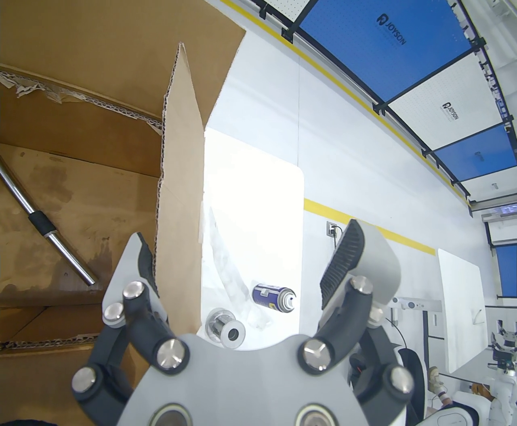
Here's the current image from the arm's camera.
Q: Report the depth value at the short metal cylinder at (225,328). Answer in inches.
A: Its depth is about 12.4 in.
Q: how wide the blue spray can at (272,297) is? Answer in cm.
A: 3.9 cm, roughly.
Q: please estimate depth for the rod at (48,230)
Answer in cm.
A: I'd estimate 26.3 cm.
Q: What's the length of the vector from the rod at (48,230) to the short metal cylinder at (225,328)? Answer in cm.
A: I get 29.8 cm.
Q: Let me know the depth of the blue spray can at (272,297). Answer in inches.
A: Approximately 13.9 in.
